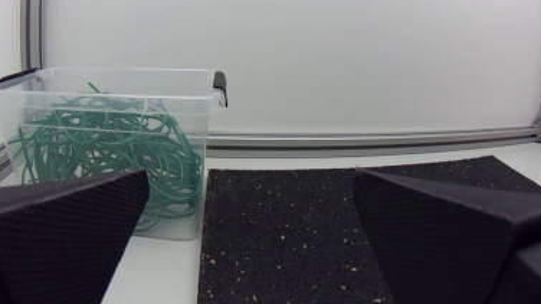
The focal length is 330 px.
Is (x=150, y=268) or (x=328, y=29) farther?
(x=328, y=29)

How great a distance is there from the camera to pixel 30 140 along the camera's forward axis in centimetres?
29.2

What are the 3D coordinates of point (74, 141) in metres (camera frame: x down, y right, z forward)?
(-0.003, -0.203, 0.296)

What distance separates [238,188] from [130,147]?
20.4 cm

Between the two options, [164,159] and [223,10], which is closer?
[164,159]

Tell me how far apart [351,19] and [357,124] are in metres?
0.22

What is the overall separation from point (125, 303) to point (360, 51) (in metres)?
0.59

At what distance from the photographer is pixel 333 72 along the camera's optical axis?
0.63 metres

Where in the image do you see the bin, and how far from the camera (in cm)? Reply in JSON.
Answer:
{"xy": [114, 79], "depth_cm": 43.2}

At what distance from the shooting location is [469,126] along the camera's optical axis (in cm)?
73.1

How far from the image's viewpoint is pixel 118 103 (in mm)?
279

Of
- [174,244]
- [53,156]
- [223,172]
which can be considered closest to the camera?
[53,156]

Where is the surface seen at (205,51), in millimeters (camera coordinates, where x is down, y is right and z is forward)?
(-187, -123, 582)

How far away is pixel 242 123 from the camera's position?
64.5 centimetres

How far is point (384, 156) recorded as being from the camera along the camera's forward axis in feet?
2.15

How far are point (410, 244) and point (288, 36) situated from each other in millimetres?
573

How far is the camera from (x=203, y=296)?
0.907 feet

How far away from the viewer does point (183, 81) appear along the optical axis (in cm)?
44.6
